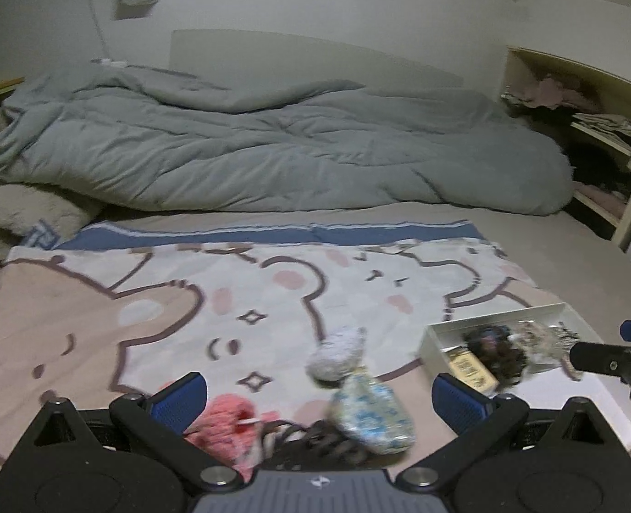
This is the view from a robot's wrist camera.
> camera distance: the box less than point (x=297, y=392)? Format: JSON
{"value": false}
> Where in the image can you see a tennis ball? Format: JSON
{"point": null}
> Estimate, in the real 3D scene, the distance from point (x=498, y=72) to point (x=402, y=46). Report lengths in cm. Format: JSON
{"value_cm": 53.2}
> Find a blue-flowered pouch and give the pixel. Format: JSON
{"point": [373, 413]}
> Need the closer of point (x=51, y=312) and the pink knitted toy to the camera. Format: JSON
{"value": "pink knitted toy"}
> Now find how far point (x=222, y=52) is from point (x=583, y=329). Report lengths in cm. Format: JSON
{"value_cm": 122.4}
